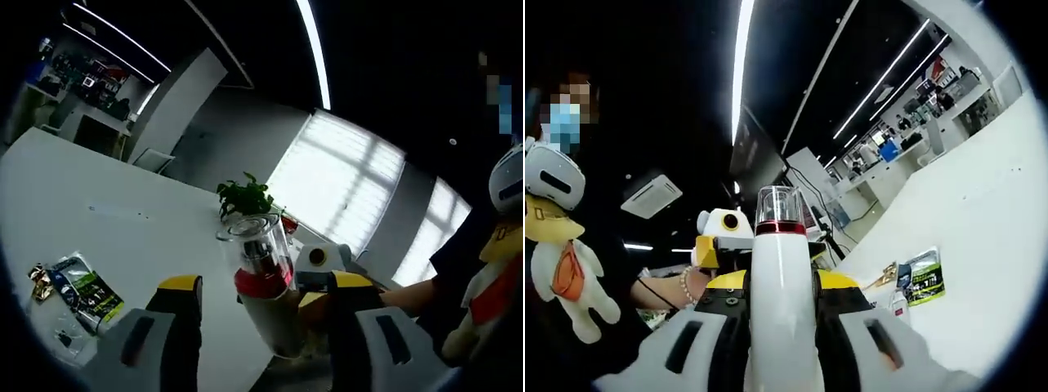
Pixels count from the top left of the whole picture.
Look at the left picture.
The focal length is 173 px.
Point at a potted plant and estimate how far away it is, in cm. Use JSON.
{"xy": [245, 196], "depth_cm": 101.1}
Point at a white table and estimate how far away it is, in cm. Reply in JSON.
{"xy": [123, 228], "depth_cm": 37.7}
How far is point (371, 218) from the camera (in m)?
2.13
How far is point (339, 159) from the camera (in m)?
2.44
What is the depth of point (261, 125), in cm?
291.2
